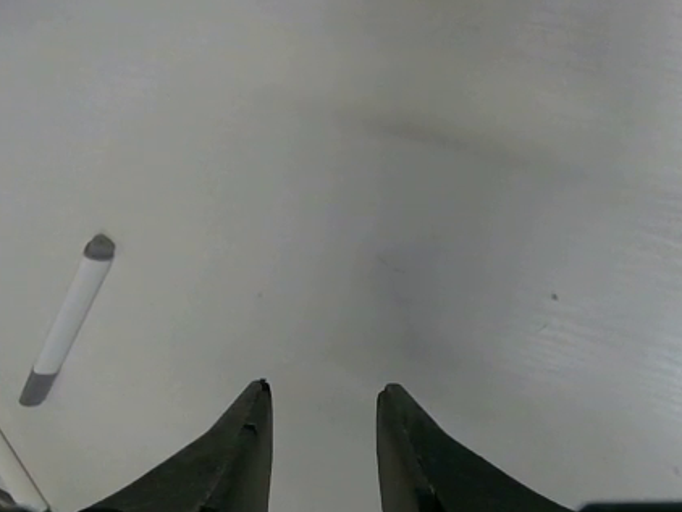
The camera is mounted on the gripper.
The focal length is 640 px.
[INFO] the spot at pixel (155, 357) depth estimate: 302 mm
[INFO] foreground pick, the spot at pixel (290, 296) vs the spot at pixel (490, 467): the spot at pixel (490, 467)
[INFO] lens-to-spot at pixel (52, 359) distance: 323 mm
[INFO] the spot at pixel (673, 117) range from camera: 190 mm
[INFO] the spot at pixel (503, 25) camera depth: 201 mm
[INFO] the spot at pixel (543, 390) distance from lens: 230 mm
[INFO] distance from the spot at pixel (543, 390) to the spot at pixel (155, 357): 178 mm
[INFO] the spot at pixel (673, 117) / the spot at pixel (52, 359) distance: 296 mm
